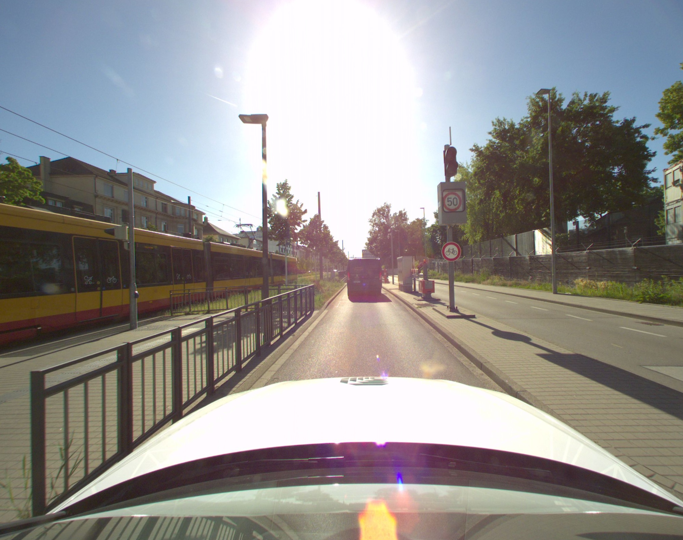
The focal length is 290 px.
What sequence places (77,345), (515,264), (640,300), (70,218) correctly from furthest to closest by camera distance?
(515,264)
(640,300)
(70,218)
(77,345)

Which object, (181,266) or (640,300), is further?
(181,266)

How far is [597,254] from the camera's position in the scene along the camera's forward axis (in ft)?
43.2

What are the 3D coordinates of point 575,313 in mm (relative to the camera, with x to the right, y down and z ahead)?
(7546, 1384, 8725)

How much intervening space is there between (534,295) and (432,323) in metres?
8.99

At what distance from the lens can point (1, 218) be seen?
6828 millimetres

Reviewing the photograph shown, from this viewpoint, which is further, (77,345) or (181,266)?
(181,266)

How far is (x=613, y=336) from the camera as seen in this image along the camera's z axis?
5768 mm

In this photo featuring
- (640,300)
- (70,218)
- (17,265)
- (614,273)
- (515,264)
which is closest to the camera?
(17,265)

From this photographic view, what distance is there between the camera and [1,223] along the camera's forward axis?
6832mm

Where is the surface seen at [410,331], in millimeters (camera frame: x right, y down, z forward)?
(1649, 1443, 6673)

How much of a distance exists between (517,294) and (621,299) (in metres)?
4.50

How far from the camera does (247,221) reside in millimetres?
23023

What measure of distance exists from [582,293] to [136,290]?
60.2 feet

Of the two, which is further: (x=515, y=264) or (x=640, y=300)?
(x=515, y=264)

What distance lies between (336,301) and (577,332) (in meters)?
9.10

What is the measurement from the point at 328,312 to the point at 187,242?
8.08m

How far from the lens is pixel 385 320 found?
8165 millimetres

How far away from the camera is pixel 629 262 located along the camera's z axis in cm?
1150

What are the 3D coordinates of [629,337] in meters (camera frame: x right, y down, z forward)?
(6.10, 1.41, 5.64)

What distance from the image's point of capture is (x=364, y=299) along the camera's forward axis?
551 inches

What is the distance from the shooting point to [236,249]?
19.2 metres

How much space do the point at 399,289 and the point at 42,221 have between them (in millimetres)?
15944
